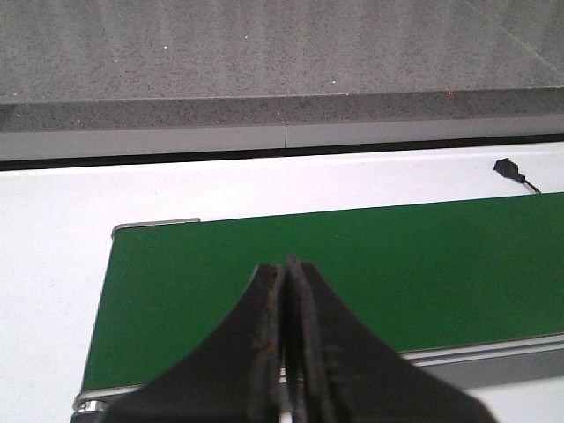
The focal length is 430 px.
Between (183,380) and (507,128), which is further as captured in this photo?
(507,128)

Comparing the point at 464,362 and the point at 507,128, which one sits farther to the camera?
the point at 507,128

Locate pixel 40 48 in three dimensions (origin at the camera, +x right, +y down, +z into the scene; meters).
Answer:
(-0.349, -0.207, 0.628)

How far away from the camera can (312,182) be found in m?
0.56

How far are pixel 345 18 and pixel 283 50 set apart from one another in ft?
0.56

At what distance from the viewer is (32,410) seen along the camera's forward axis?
1.124 ft

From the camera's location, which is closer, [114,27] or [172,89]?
[172,89]

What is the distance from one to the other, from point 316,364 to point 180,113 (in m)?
0.51

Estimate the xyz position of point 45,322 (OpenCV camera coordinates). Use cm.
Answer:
(-21.8, 12.0, 40.0)

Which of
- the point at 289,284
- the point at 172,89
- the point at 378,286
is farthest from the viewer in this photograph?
the point at 172,89

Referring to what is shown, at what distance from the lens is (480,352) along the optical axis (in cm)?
31.6

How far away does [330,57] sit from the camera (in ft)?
2.04

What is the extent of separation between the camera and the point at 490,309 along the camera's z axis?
338 millimetres

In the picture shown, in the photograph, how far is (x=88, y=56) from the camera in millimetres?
608

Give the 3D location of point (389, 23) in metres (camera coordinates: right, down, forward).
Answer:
(0.178, -0.282, 0.729)

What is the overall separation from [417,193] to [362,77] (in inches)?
6.65

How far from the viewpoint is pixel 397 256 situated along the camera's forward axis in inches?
14.90

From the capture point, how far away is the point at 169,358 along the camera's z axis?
0.30 meters

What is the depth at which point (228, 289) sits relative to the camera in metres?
0.35

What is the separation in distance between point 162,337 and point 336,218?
0.19 metres

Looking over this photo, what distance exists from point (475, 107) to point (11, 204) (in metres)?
0.60

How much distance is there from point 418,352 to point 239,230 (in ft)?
0.59

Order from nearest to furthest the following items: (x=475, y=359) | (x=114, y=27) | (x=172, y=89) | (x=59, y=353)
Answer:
(x=475, y=359) < (x=59, y=353) < (x=172, y=89) < (x=114, y=27)
